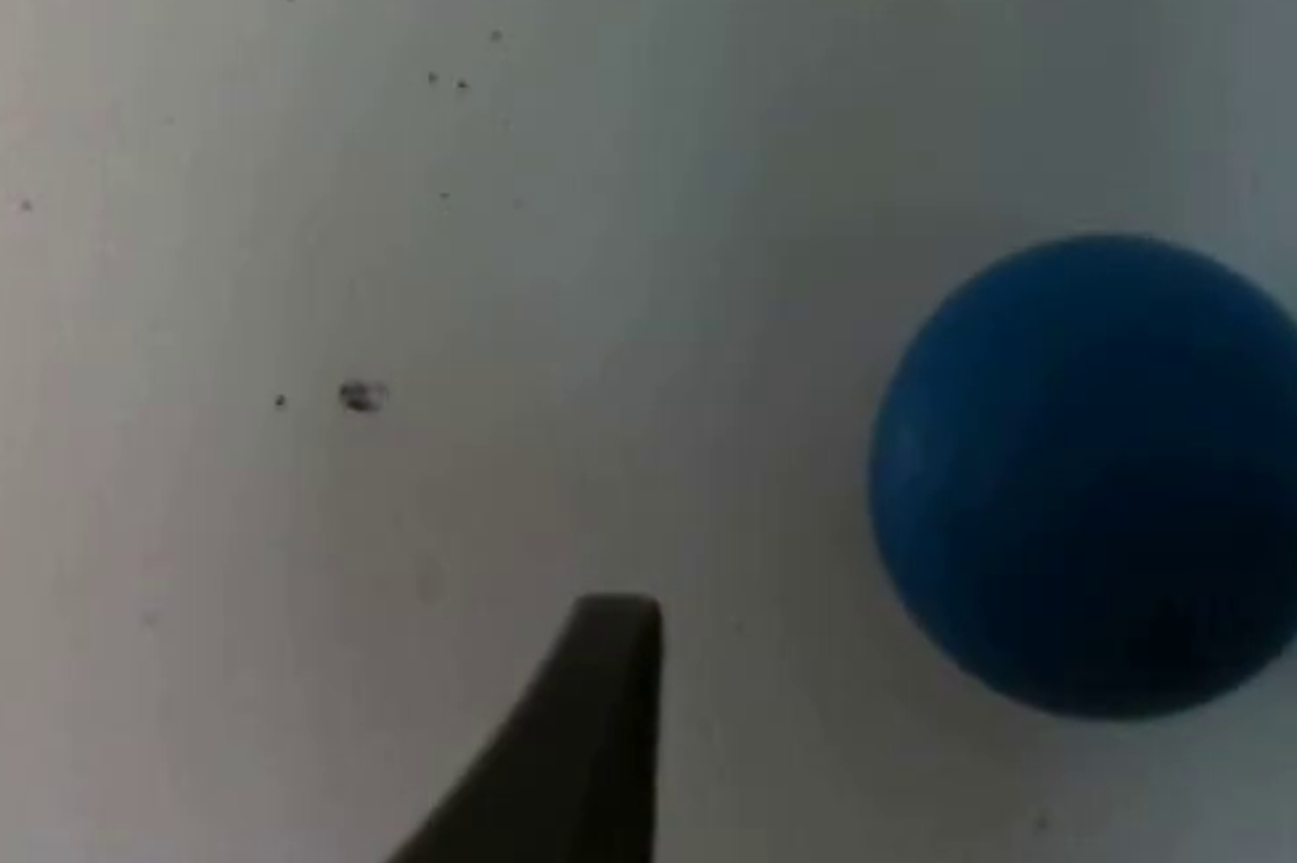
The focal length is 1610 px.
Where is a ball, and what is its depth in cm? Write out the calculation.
Position in the image: (1113, 467)
Edge pixels: (940, 306), (1282, 648)
Size in pixels = √((1282 − 940)² + (648 − 306)²) = 484 px
True size ≈ 4.2 cm
Depth = focal length × true size ÷ size in pixels = 1610 × 4.2 ÷ 484 = 14.0 cm
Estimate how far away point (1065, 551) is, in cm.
13.7
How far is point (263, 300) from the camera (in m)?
0.181
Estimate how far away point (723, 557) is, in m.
0.178
